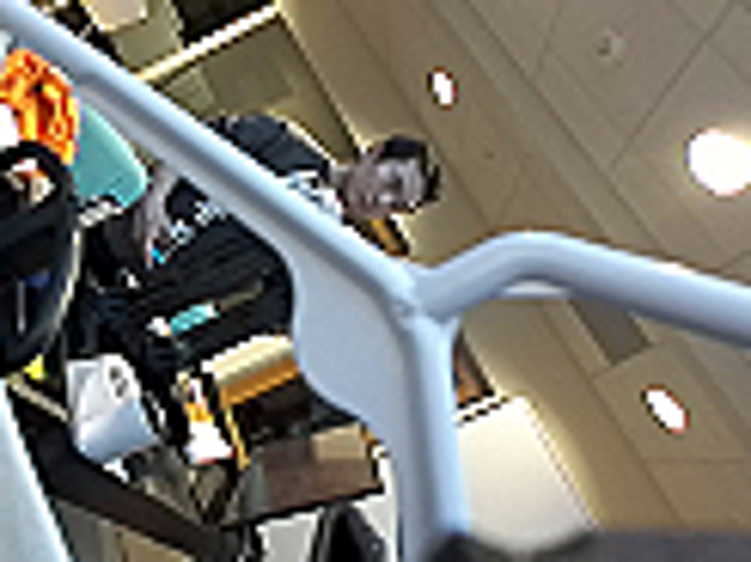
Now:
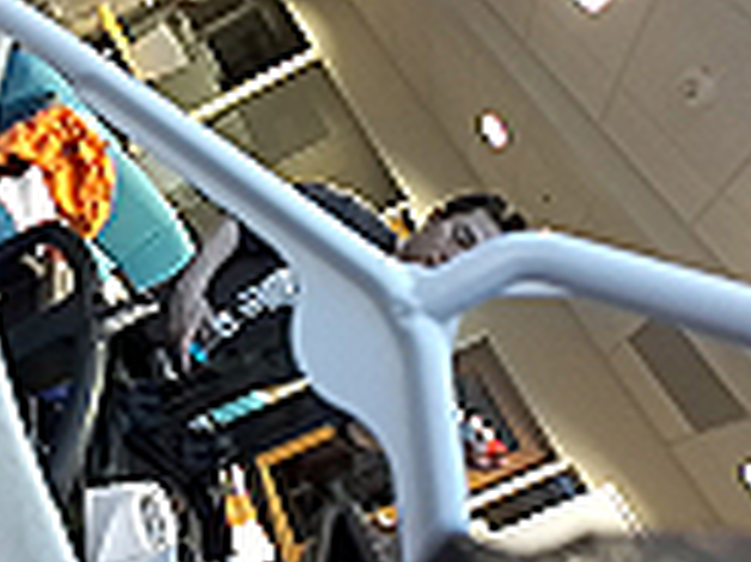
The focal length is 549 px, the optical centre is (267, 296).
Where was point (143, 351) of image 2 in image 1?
[109, 267]
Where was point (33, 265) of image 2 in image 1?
[13, 181]
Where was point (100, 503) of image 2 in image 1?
[79, 371]
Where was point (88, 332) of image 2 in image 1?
[64, 225]
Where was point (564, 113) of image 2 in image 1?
[502, 69]
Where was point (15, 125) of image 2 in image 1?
out of view
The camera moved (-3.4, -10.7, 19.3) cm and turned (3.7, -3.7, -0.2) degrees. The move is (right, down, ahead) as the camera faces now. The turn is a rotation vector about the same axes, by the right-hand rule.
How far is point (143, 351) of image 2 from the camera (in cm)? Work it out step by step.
Match in image 1: (109, 267)
Lens distortion: small
Without the rotation = (109, 267) rotated by (-3.7, 3.7, 0.2) degrees = (147, 302)
Disparity in y = 302 - 351 = -49 px
Pixels from centre = 302 - 296 = 6 px
Depth = (focal length * move down - pixels from centre * move ahead) / disparity = (549 * (-10.7) - 6 * 19.3) / (-49) = (-5874.3 - 115.8) / (-49) = -5990.1 / (-49) = 122.2 cm
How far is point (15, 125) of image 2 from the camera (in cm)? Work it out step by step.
Match in image 1: out of view, so can't triangulate
Depth by eye ≈ 156.3 cm
